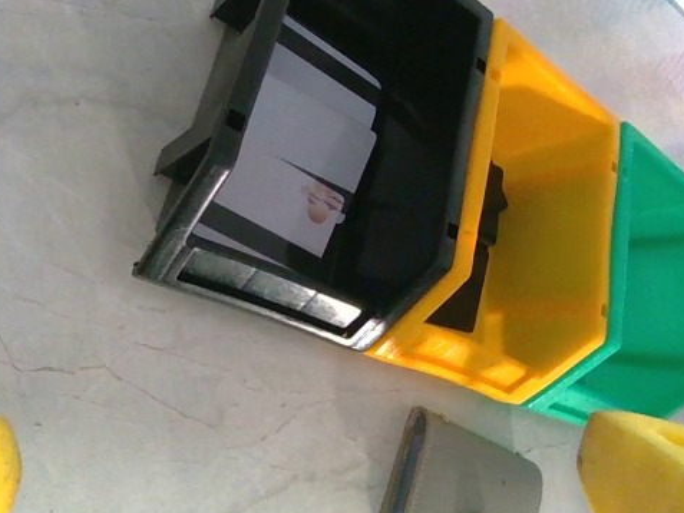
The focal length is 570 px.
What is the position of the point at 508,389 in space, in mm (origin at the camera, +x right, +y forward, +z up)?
(94, 333, -75)

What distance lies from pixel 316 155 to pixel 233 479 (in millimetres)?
165

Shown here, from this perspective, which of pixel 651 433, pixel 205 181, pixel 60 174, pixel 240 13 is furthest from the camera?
pixel 240 13

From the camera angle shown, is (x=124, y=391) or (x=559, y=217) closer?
(x=124, y=391)

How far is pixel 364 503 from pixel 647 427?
251 millimetres

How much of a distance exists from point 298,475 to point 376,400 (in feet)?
0.200

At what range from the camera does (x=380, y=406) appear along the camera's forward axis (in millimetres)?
323

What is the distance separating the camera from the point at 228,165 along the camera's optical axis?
19.3 cm

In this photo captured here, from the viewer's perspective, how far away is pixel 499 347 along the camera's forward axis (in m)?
0.355

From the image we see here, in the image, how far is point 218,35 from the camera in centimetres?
28.1

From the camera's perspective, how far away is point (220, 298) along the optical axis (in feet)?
0.779

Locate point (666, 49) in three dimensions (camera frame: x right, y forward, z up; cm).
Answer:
(32.6, 58.4, 20.9)

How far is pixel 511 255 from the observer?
0.372 meters

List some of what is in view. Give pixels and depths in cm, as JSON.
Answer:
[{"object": "card holder", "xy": [466, 509], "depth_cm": 32.6}, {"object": "marbled table", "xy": [15, 144], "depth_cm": 22.0}]

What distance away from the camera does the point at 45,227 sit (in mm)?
225

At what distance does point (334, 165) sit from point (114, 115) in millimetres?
114

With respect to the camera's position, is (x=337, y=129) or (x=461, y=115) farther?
(x=337, y=129)

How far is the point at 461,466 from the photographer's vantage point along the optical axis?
32.8cm
